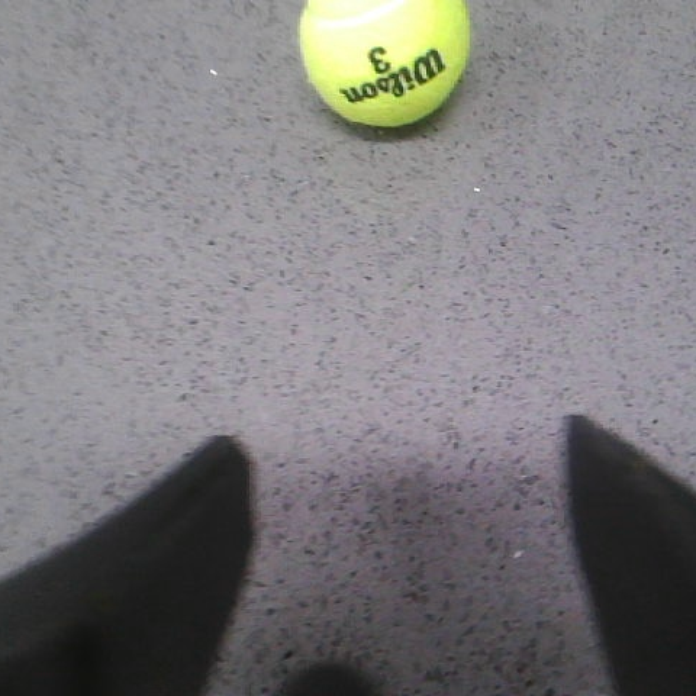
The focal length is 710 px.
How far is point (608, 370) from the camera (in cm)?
25.5
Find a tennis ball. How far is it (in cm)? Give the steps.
Position in the image: (384, 61)
Endpoints: (305, 63), (466, 63)
Apparent size = 466 - 305 = 161 px
True size ≈ 6.3 cm
Depth = focal length · true size / apparent size = 710 · 6.3 / 161 = 27.8 cm
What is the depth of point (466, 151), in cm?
30.3
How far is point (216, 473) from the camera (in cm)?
10.2
